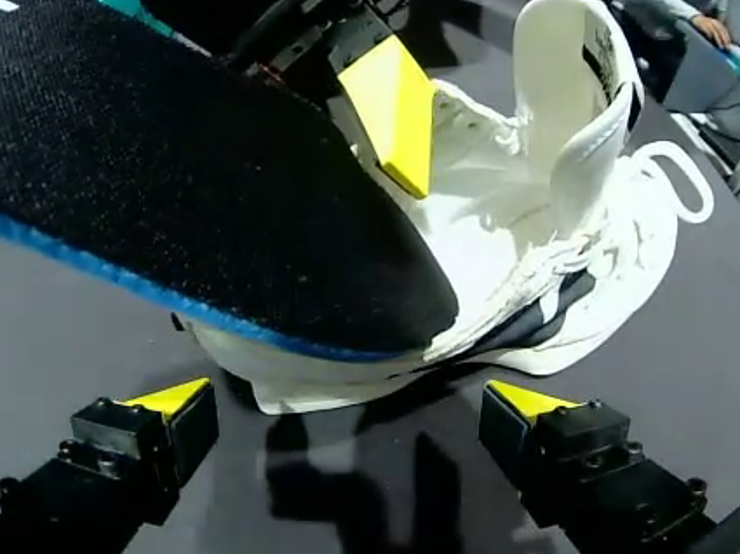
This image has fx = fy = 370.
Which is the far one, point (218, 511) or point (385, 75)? Point (218, 511).
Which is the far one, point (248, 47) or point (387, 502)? Point (387, 502).
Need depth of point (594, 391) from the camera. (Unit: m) Approximately 0.182 m.
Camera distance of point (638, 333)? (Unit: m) Approximately 0.195 m.
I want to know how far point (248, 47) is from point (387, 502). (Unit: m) Approximately 0.222 m.
